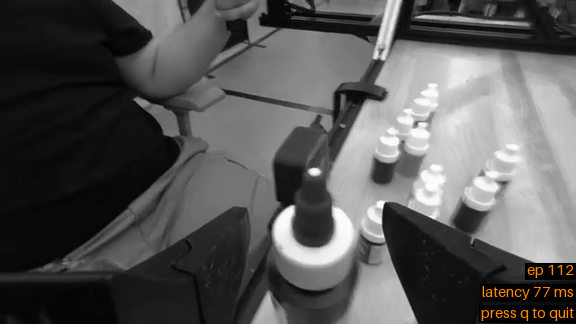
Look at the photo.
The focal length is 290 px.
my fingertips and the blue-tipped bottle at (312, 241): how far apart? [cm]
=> around 2.1 cm
